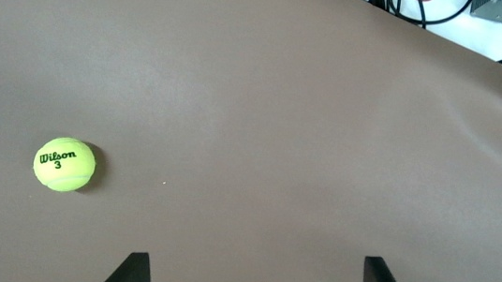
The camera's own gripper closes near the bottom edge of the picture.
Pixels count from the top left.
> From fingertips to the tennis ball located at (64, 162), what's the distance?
Looks like 37.6 centimeters.
